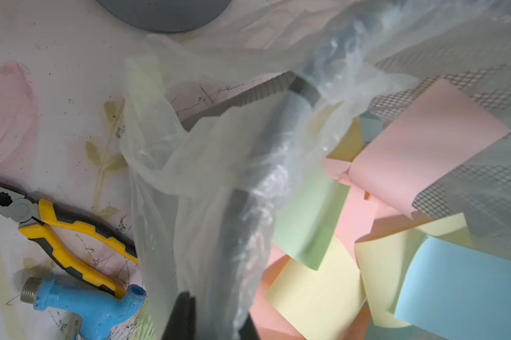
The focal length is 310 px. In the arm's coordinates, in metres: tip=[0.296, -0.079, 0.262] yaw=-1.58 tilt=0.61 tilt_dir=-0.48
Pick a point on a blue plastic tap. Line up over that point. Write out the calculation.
Blue plastic tap: at (103, 310)
Spot straight below the gripper: (210, 309)
Offset right in the image ~ -0.034 m
Offset up in the image ~ -0.090 m
Image right, in the arm's axes = (cos(yaw), sin(yaw)) = (cos(-1.58), sin(-1.58)) = (-0.009, -1.000)
Image up, in the arm's axes = (-sin(yaw), cos(yaw)) = (1.000, -0.009)
Move = offset right * image right + offset up * image up = -0.034 * (-0.009, -1.000) + (-0.090) * (1.000, -0.009) = (-0.090, 0.035) m
Goal = tip + move = (0.296, -0.079) + (-0.090, 0.035) = (0.206, -0.044) m
Length of the move = sqrt((-0.090)**2 + 0.035**2) = 0.097 m
Lined up to begin with (within 0.02 m)? 0.097 >= 0.02, so no
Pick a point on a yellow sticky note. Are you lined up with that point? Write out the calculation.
Yellow sticky note: at (317, 298)
Spot straight below the gripper: (210, 309)
Offset right in the image ~ 0.101 m
Offset up in the image ~ -0.044 m, ignoring height (the point only appears above the landing spot because of the viewpoint)
Image right, in the arm's axes = (cos(yaw), sin(yaw)) = (cos(-1.58), sin(-1.58)) = (-0.009, -1.000)
Image up, in the arm's axes = (-sin(yaw), cos(yaw)) = (1.000, -0.009)
Move = offset right * image right + offset up * image up = 0.101 * (-0.009, -1.000) + (-0.044) * (1.000, -0.009) = (-0.045, -0.101) m
Goal = tip + move = (0.296, -0.079) + (-0.045, -0.101) = (0.251, -0.180) m
Length of the move = sqrt((-0.045)**2 + (-0.101)**2) = 0.111 m
Lined up (within 0.02 m)? 0.111 >= 0.02, so no
